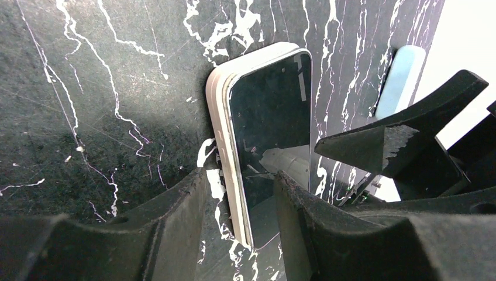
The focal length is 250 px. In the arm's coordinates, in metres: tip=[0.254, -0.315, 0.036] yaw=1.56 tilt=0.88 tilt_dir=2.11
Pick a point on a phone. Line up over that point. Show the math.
Phone: at (259, 85)
Going straight down, the gripper lands at: (233, 170)
Offset right in the image ≈ 0.015 m
Offset up in the image ≈ 0.049 m
Image right, in the arm's axes = (cos(yaw), sin(yaw)) = (cos(1.56), sin(1.56)) = (0.011, 1.000)
Image up, in the arm's axes = (-sin(yaw), cos(yaw)) = (-1.000, 0.011)
Move = offset right * image right + offset up * image up = 0.015 * (0.011, 1.000) + 0.049 * (-1.000, 0.011) = (-0.049, 0.016) m
Target = tip + move = (0.254, -0.315) + (-0.049, 0.016) = (0.205, -0.299) m
Distance to move = sqrt((-0.049)^2 + 0.016^2) = 0.052 m
Lined up to begin with (within 0.02 m)? 0.052 >= 0.02, so no
